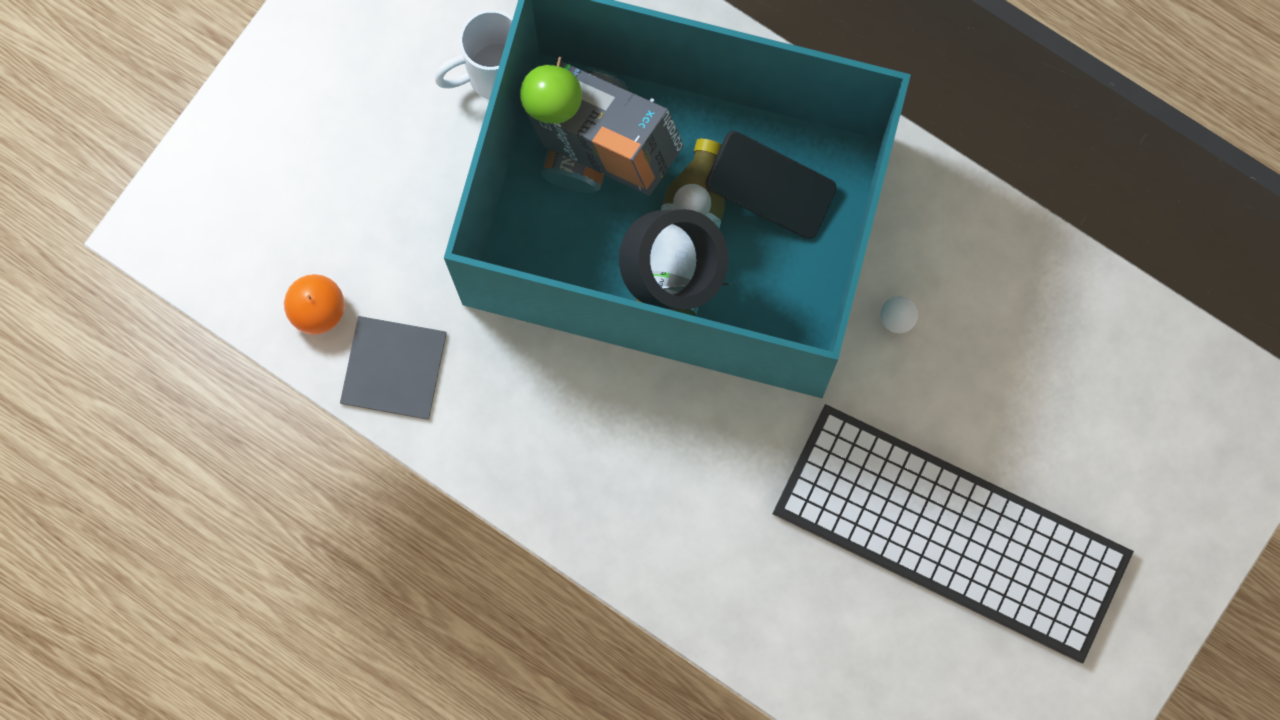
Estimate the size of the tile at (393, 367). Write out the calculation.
Real span: about 9.7 cm
Opposite edges: (349, 358), (437, 376)
Span in the image = sqrt((437 - 349)^2 + (376 - 358)^2) = 90 px
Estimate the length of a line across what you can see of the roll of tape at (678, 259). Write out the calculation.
Real span: about 11.1 cm
Opposite edges: (619, 259), (727, 259)
Span in the image = 727 - 619 = 108 px
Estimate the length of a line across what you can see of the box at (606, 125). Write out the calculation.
Real span: about 9.3 cm
Opposite edges: (587, 166), (623, 89)
Span in the image = sqrt((623 - 587)^2 + (166 - 89)^2) = 85 px
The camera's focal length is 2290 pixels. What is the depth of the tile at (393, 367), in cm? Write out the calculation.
Depth = focal length * real span / span in the image = 2290 * 9.7 / 90 = 246.8 cm
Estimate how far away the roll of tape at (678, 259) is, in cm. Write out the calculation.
Depth = focal length * real span / span in the image = 2290 * 11.1 / 108 = 235.4 cm
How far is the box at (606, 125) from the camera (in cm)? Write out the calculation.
Depth = focal length * real span / span in the image = 2290 * 9.3 / 85 = 250.6 cm
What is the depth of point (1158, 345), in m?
2.45
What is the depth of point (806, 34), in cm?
278.5
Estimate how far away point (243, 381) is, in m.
3.22
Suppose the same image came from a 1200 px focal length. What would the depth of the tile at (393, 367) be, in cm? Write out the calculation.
Depth = focal length * real span / span in the image = 1200 * 9.7 / 90 = 129.3 cm
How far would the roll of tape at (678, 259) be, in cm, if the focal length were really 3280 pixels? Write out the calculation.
Depth = focal length * real span / span in the image = 3280 * 11.1 / 108 = 337.1 cm
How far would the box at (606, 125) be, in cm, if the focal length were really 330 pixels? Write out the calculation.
Depth = focal length * real span / span in the image = 330 * 9.3 / 85 = 36.1 cm
